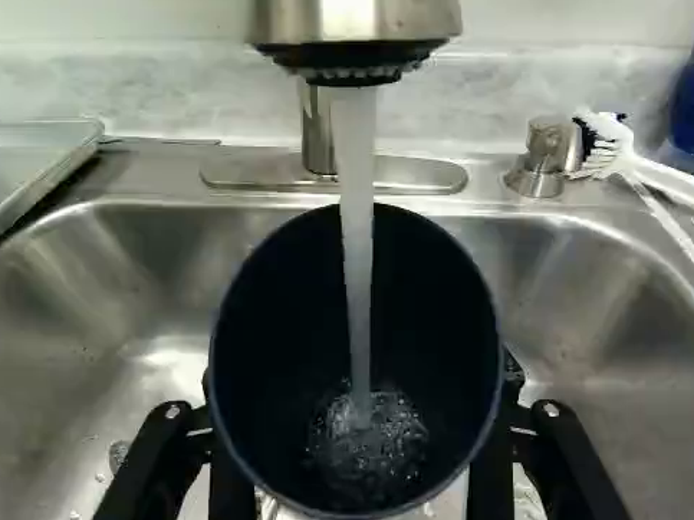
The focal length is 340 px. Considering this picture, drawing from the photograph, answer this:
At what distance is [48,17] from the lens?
0.353 metres

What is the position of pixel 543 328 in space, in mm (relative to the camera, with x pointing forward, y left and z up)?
(339, -198, -68)

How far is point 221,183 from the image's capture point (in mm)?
331

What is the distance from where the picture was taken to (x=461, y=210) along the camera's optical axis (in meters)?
0.301

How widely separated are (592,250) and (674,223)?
0.241 feet

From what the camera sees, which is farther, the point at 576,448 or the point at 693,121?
the point at 693,121

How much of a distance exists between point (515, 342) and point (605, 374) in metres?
0.082

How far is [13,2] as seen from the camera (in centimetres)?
34.5

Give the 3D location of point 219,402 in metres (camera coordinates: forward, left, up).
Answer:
(0.099, 0.036, -0.040)

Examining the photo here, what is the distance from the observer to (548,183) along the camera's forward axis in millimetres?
306

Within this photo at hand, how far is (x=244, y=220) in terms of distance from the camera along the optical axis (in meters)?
0.317

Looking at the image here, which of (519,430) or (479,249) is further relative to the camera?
(479,249)

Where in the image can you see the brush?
[693,191]

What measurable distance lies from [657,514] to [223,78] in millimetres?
530

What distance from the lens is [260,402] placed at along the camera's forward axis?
0.136 meters

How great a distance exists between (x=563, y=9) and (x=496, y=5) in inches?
2.56

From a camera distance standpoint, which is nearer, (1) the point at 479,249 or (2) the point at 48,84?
(1) the point at 479,249

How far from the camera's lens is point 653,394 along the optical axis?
0.254m
